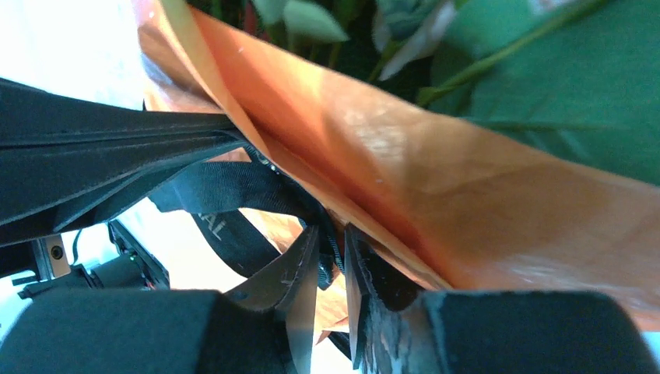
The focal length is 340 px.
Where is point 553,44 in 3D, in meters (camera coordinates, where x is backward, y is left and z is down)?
(-0.060, -0.040, -0.027)

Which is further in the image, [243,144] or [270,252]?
[270,252]

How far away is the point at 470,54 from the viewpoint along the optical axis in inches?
2.91

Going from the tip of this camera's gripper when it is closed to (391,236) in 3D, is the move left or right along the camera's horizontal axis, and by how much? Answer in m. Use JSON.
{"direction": "right", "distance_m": 0.019}

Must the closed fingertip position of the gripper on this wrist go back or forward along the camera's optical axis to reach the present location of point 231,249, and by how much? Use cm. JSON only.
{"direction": "forward", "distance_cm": 4.6}

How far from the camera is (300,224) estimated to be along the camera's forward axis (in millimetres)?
159

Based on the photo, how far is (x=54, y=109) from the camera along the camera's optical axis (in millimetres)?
98

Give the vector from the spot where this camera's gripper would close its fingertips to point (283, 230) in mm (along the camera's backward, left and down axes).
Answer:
(-27, 25, 2)

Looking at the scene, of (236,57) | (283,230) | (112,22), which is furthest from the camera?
(112,22)

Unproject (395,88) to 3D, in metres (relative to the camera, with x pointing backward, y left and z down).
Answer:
(-0.090, -0.017, -0.027)

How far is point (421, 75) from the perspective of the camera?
0.087m

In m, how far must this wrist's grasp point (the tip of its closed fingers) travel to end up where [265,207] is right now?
0.031

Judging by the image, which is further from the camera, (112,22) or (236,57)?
(112,22)

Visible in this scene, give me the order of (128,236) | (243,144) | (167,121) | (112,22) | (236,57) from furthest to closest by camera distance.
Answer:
(128,236) → (112,22) → (243,144) → (167,121) → (236,57)

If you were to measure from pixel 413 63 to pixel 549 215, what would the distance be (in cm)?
4.8

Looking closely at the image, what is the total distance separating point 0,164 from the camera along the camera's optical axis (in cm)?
8.9

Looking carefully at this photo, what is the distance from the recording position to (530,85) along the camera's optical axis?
6.5 cm

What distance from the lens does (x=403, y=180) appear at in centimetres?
8.9

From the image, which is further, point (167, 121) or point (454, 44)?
point (167, 121)

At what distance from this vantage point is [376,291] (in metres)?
0.076

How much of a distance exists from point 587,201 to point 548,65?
27mm

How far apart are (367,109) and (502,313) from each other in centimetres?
5.9

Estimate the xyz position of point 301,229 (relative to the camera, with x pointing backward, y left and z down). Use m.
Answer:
(-0.164, 0.015, 0.019)

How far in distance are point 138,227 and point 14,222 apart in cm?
41.8

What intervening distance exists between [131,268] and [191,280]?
0.514ft

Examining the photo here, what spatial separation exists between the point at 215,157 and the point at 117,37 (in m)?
0.262

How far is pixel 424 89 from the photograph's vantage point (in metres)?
0.086
